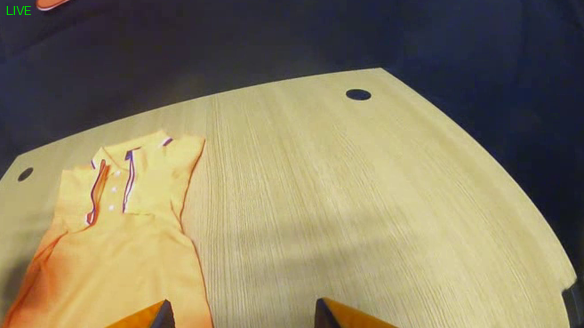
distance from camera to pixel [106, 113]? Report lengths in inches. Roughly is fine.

24

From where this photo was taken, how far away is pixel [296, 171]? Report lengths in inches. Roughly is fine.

16

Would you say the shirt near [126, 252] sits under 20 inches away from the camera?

yes

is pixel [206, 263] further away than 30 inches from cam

no

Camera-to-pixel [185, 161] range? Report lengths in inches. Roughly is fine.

17

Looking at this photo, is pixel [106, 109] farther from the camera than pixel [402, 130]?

yes

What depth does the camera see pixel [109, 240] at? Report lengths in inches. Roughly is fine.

12

